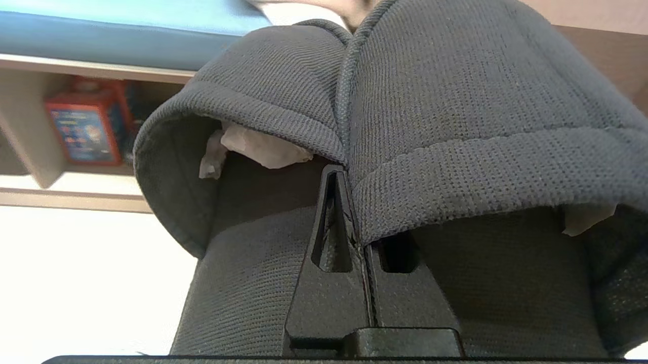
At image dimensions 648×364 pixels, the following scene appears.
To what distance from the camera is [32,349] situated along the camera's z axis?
64.7 centimetres

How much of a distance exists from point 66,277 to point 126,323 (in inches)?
8.05

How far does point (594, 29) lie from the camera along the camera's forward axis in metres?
0.615

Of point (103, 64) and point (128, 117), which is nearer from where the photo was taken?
point (103, 64)

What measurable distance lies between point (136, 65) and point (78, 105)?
11.22 inches

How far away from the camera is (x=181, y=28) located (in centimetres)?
62.8

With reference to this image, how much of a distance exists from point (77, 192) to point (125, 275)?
0.898 feet

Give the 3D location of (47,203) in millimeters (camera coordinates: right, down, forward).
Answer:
(-753, 56, 876)

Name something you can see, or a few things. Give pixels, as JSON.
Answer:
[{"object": "slippers", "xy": [455, 101]}]

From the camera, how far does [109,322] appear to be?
69.9cm

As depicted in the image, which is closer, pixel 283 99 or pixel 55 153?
pixel 283 99

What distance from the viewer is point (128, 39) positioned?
627 millimetres

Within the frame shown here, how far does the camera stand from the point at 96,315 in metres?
0.705

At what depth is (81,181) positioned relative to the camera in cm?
87.7

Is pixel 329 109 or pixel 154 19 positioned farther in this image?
pixel 154 19

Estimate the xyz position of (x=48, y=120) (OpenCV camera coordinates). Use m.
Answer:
(-0.707, -0.162, 0.826)

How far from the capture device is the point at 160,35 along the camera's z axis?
2.060 ft

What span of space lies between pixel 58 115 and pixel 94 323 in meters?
0.526
